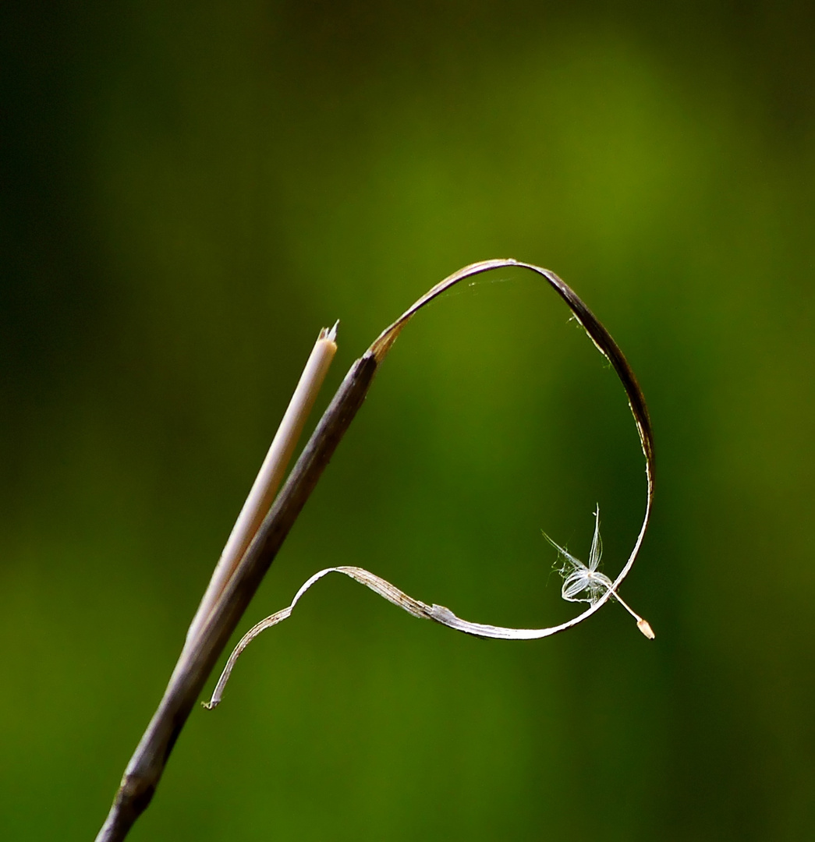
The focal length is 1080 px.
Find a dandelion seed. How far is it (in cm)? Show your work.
Position in the image: (592, 578)
Edge pixels: (545, 532), (649, 638)
Span in the image = √((649 − 545)² + (638 − 532)²) = 148 px
True span ≈ 1.6 cm
Depth = focal length × true span ÷ span in the image = 1080 × 1.6 ÷ 148 = 11.7 cm
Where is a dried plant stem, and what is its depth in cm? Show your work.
Position in the image: (267, 474)
Edge pixels: (189, 643), (338, 323)
Span in the image = √((338 − 189)² + (643 − 323)²) = 353 px
True span ≈ 2.9 cm
Depth = focal length × true span ÷ span in the image = 1080 × 2.9 ÷ 353 = 8.9 cm
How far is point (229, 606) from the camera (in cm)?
8.3
